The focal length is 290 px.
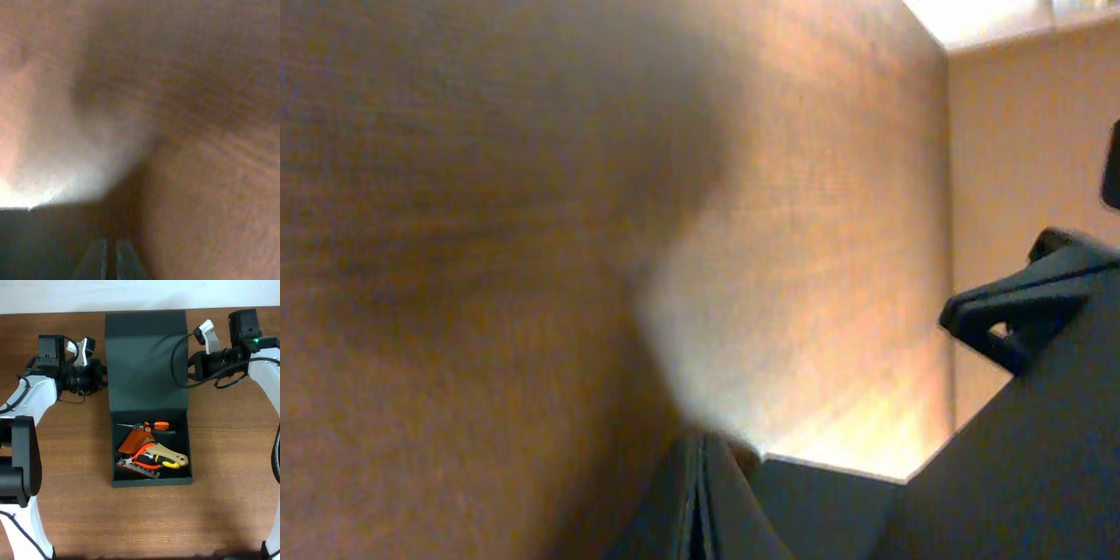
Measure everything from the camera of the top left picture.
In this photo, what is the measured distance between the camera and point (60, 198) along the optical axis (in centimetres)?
27.2

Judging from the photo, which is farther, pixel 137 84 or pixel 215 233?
pixel 137 84

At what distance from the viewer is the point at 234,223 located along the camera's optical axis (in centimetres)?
18.0

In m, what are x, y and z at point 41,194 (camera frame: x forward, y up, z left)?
(0.288, -0.055, 0.100)

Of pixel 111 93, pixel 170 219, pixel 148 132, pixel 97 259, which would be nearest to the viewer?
pixel 97 259

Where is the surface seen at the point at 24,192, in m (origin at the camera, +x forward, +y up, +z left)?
(0.307, -0.057, 0.126)

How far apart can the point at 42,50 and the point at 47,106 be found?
7.0 cm

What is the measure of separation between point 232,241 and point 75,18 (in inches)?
9.78

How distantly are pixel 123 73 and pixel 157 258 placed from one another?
148 mm

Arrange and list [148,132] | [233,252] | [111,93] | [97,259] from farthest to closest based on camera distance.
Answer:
[111,93], [148,132], [233,252], [97,259]

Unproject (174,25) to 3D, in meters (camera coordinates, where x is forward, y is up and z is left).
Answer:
(0.224, 0.086, -0.025)

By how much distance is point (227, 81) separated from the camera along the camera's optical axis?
0.639 feet

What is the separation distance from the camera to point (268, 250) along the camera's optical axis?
168mm

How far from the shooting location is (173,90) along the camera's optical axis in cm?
21.7

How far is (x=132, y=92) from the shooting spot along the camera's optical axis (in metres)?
0.24

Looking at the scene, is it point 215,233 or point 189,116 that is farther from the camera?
point 189,116

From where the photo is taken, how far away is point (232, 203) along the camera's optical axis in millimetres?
182

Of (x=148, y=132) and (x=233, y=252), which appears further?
(x=148, y=132)

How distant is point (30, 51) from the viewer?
336mm

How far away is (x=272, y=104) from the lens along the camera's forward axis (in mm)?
177

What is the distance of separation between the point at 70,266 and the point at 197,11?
23.2cm

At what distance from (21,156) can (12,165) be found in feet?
0.07

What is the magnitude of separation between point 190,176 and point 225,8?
0.11 metres
